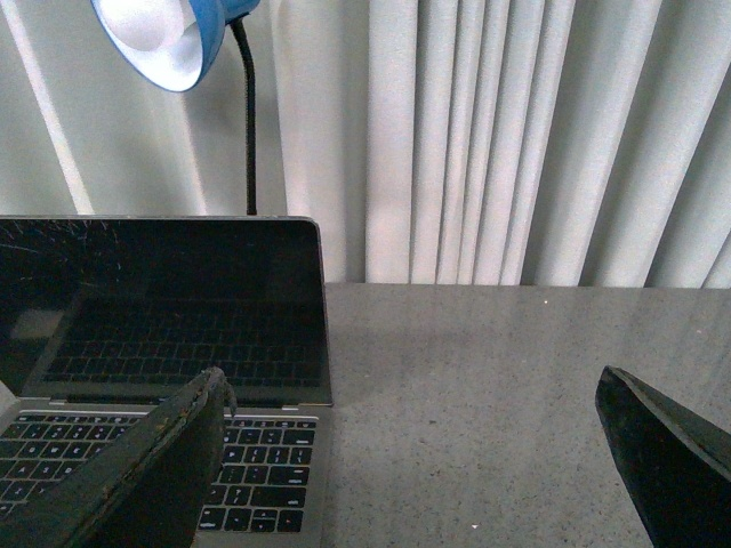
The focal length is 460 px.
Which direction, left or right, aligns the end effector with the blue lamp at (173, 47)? left
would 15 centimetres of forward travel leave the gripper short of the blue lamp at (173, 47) yep
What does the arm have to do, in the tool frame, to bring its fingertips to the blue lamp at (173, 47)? left by 16.0 centimetres, up by 5.0 centimetres, forward by 32.1 centimetres
